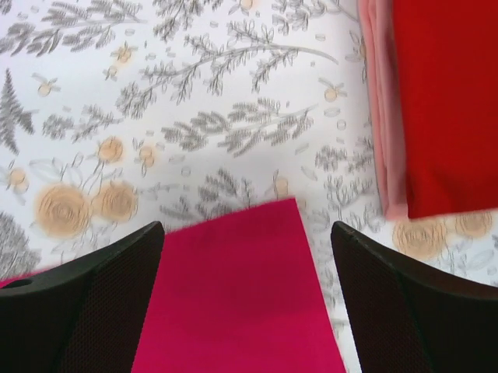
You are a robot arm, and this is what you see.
In this picture, the pink-red fabric at (237, 306) is positioned, with respect to the cloth at (445, 39), to the left.
the on-screen vertical direction for getting the cloth at (445, 39) to the pink-red fabric at (237, 306) is down
